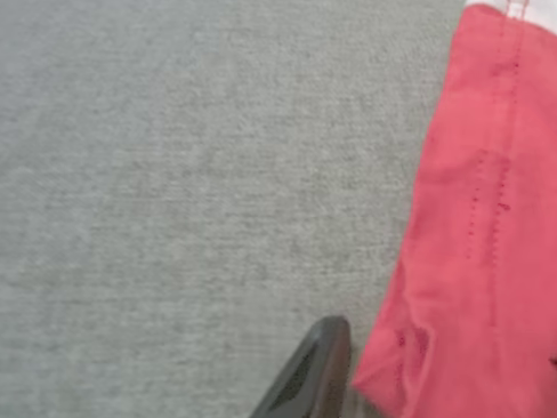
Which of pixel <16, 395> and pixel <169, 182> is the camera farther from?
Pixel <169, 182>
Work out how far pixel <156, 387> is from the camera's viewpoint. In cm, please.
Approx. 9.6 centimeters
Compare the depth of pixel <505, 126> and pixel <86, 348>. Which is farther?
Pixel <505, 126>
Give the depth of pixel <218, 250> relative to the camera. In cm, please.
Approx. 11.7 centimeters
